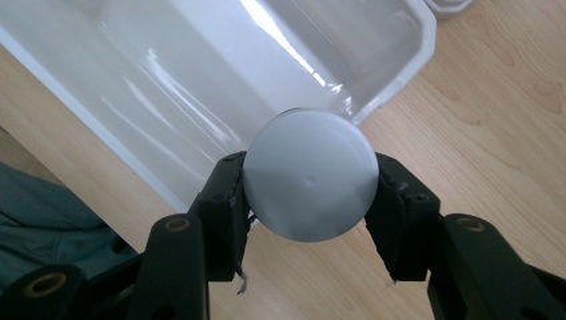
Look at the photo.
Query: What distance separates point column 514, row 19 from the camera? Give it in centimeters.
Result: around 26.8 centimeters
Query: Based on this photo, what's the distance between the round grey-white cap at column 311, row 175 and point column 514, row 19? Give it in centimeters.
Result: around 30.6 centimeters
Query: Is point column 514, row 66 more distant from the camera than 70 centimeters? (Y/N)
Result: N
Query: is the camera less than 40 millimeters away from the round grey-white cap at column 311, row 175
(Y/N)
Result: N
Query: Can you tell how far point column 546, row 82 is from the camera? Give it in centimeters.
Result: around 27.5 centimeters
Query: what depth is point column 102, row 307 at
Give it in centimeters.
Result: around 6.0 centimeters
